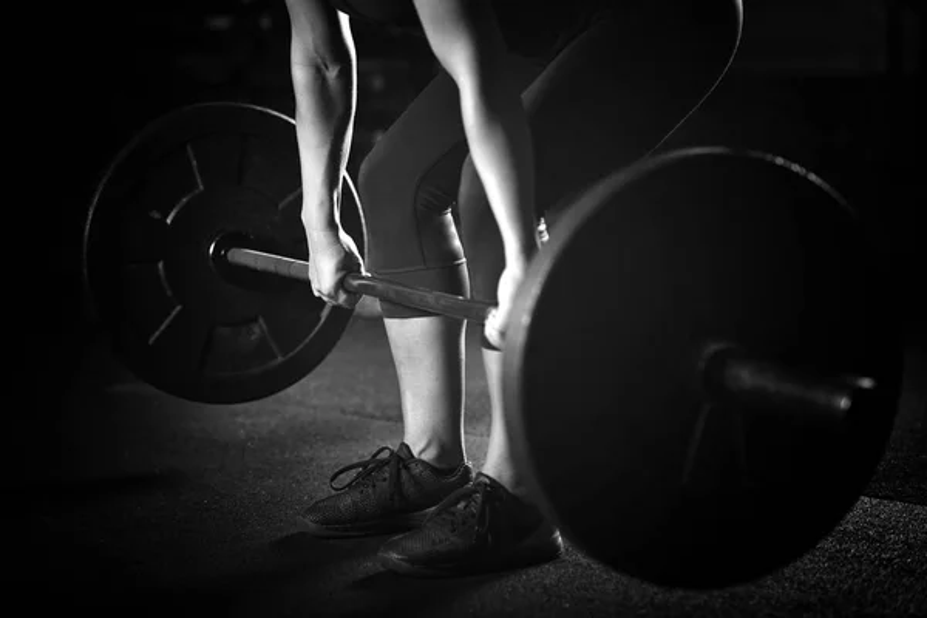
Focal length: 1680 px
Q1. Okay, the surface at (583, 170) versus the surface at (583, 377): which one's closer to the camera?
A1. the surface at (583, 377)

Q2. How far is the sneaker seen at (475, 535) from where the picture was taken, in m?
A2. 1.97 m

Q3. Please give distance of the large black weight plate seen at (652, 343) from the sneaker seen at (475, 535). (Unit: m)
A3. 0.39 m

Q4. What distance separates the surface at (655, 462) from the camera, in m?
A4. 1.74 m

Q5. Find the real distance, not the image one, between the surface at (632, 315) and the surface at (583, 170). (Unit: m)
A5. 0.31 m

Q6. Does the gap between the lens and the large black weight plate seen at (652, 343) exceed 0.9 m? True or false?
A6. true

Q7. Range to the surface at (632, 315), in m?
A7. 1.71 m

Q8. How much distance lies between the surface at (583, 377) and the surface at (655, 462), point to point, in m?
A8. 0.13 m

